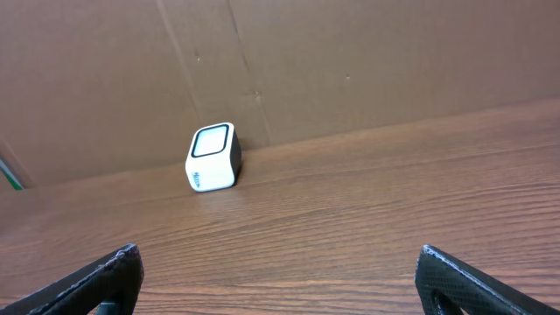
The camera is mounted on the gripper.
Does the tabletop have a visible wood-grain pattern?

Yes, the tabletop shows a visible wood-grain pattern.

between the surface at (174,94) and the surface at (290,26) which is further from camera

surface at (174,94)

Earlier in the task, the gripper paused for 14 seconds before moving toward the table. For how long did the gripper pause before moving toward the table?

14 seconds

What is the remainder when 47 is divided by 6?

The remainder is 5.

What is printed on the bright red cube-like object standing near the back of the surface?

The cube-like object near the back of the surface is white and black rather than red.

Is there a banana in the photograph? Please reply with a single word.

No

